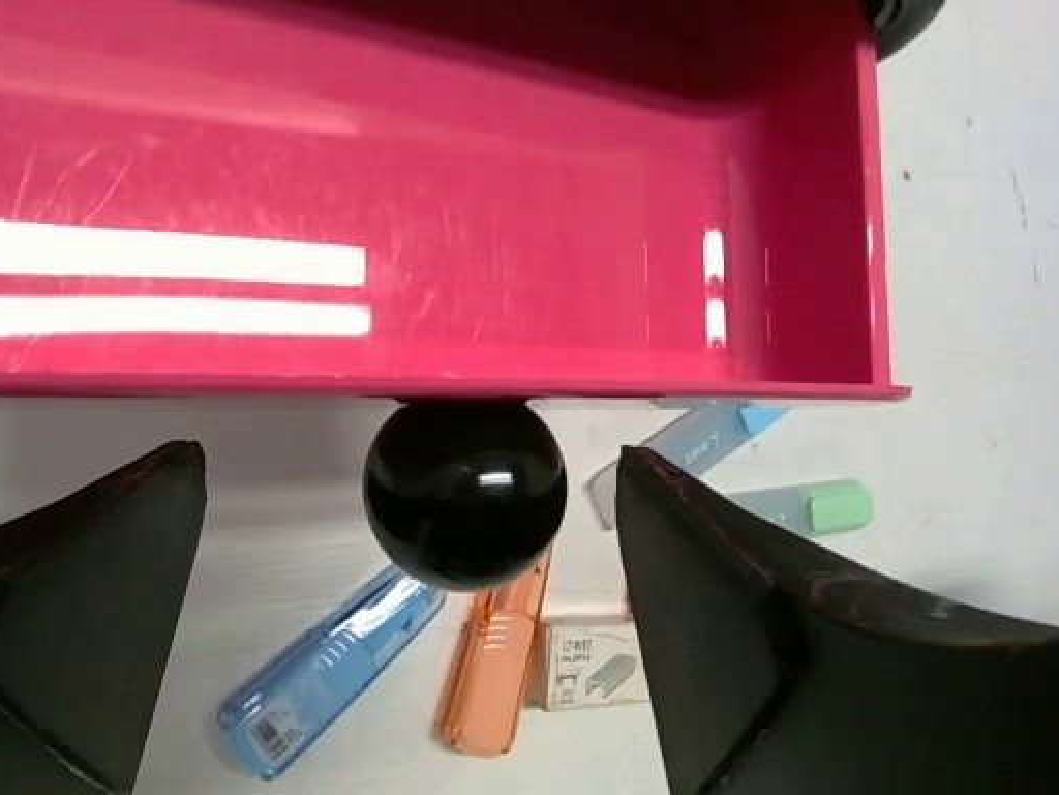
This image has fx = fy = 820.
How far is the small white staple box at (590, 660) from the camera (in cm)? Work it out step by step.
Physical span ≈ 3.2 cm
Opposite edges: (590, 617), (590, 707)
Apparent span = 707 - 617 = 90 px
Depth = focal length · physical span / apparent span = 820 · 3.2 / 90 = 29.2 cm
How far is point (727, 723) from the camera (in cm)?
9.3
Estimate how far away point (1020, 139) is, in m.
0.488
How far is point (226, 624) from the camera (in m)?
0.252
